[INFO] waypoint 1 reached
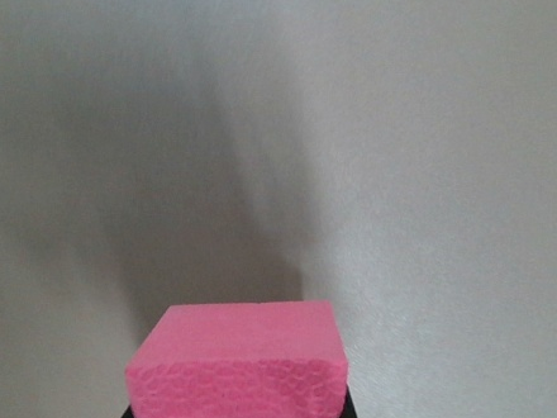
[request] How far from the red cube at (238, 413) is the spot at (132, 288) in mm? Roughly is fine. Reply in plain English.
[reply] As the crow flies, the spot at (132, 288) to the red cube at (238, 413) is 99 millimetres.
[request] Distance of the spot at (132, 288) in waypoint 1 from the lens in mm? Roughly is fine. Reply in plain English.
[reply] The range from the camera to the spot at (132, 288) in waypoint 1 is 211 millimetres.
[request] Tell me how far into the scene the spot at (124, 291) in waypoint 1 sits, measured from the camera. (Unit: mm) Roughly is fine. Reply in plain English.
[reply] The spot at (124, 291) in waypoint 1 appears at a camera distance of 211 millimetres.
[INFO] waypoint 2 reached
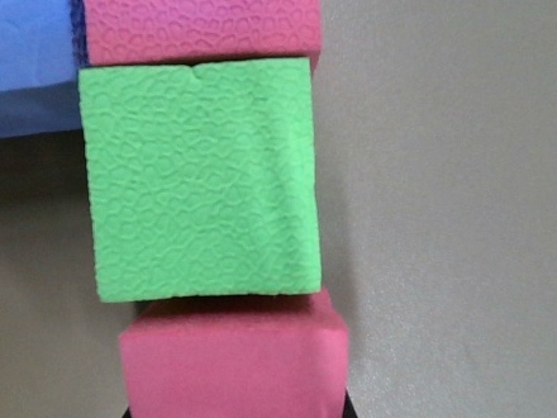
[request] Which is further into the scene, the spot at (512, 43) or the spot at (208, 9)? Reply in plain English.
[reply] Of the spot at (512, 43) and the spot at (208, 9), the camera is farther from the spot at (512, 43).
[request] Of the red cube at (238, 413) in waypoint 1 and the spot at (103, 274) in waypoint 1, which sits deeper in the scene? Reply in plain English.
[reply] From the camera's viewpoint, the farther of the red cube at (238, 413) in waypoint 1 and the spot at (103, 274) in waypoint 1 is the spot at (103, 274) in waypoint 1.
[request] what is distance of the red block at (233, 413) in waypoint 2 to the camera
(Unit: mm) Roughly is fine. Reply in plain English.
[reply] The camera is separated from the red block at (233, 413) in waypoint 2 by 121 millimetres.
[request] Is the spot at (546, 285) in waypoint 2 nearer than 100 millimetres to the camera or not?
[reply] No.
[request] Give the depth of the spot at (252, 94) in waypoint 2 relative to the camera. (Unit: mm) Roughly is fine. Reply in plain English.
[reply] Measured from the camera, the spot at (252, 94) in waypoint 2 is 125 millimetres away.
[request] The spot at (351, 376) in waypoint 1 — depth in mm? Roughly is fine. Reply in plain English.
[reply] From the lens, the spot at (351, 376) in waypoint 1 is about 216 millimetres away.
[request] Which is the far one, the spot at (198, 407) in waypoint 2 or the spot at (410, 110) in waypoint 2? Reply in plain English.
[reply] Comparing how far the spot at (198, 407) in waypoint 2 and the spot at (410, 110) in waypoint 2 are from the camera, the farther is the spot at (410, 110) in waypoint 2.
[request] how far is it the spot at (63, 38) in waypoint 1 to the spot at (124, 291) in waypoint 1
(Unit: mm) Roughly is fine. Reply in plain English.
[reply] distance from the spot at (63, 38) in waypoint 1 to the spot at (124, 291) in waypoint 1 is roughly 110 millimetres
